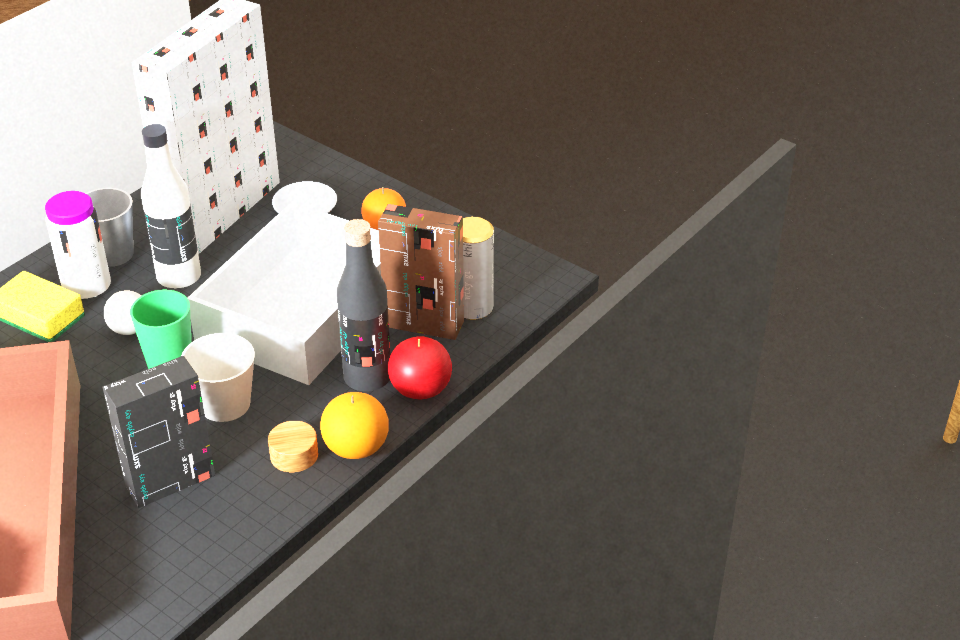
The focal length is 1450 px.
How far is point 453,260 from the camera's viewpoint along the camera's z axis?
1.780m

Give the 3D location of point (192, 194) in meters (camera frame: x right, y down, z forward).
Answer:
(-0.384, -0.168, 1.942)

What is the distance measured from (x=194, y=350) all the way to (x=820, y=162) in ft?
8.114

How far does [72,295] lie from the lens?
1.877 meters

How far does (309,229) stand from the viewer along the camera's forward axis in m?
1.981

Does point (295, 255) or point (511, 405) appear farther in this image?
point (295, 255)

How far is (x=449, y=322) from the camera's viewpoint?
1848 millimetres

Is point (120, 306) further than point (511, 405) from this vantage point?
Yes

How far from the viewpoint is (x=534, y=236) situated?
11.793 feet

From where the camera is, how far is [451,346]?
6.091ft

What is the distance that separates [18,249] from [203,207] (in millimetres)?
387

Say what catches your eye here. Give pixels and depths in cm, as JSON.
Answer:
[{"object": "jar", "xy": [77, 243], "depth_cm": 186.2}, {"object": "sponge", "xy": [39, 306], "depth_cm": 186.0}]

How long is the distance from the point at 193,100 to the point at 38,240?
48.0cm

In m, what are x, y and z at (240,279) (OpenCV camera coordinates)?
(-0.314, -0.053, 1.906)

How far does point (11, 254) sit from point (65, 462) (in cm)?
66.8

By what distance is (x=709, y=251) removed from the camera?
1.579 m

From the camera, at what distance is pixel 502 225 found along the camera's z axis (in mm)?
3629

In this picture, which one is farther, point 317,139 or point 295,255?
point 317,139
